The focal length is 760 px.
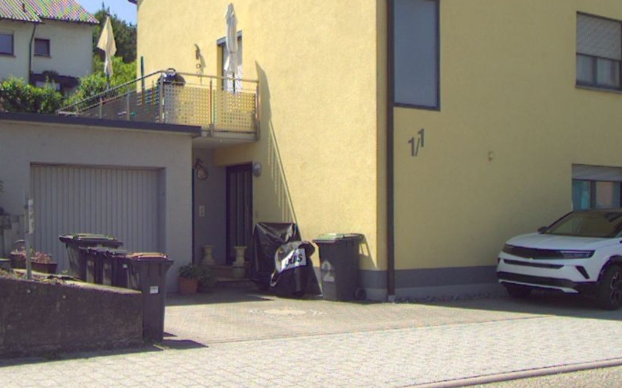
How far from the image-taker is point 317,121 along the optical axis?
44.9 feet

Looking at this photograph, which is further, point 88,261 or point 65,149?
point 65,149

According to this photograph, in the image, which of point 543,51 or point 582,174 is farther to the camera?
point 582,174

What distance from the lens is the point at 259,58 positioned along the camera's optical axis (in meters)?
15.0

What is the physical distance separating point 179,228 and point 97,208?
1.52m

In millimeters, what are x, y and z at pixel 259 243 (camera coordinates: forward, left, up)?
(13452, 929, -844)

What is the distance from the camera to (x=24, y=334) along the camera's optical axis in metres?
6.82

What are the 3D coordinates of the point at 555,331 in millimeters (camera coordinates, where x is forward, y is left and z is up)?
(10003, -2924, -1635)

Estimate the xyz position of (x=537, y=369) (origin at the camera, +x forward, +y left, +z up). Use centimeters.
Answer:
(785, -214, -164)

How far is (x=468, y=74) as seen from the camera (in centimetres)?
1428

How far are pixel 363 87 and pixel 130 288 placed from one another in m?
6.40

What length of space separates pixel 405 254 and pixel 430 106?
98.0 inches

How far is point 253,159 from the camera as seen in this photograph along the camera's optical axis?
15.1 meters

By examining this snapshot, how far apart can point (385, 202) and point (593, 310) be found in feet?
10.9

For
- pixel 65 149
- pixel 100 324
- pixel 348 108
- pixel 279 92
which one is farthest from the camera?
pixel 279 92

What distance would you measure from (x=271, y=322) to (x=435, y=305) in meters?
3.25

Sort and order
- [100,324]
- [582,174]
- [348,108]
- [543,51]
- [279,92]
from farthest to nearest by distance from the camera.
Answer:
[582,174], [543,51], [279,92], [348,108], [100,324]

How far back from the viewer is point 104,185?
12507mm

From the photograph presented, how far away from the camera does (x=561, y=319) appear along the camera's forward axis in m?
10.9

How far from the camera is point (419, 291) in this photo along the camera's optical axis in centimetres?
1335

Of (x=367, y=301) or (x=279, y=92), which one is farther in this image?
(x=279, y=92)

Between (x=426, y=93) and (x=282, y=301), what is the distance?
4.46 m

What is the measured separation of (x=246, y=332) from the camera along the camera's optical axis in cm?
864
